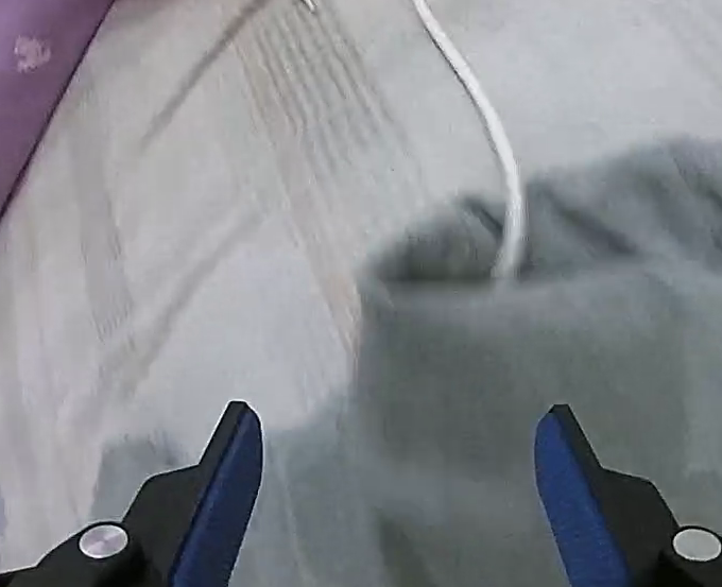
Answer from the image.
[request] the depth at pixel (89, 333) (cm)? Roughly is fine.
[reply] 46 centimeters
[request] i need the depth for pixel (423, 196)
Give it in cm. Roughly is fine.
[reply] 29 centimeters
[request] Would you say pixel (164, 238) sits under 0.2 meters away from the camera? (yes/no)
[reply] no
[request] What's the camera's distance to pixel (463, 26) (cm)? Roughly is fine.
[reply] 28 centimeters
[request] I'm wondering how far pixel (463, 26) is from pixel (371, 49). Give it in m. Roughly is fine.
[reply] 0.05 meters
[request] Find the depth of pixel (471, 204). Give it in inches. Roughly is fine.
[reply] 11 inches
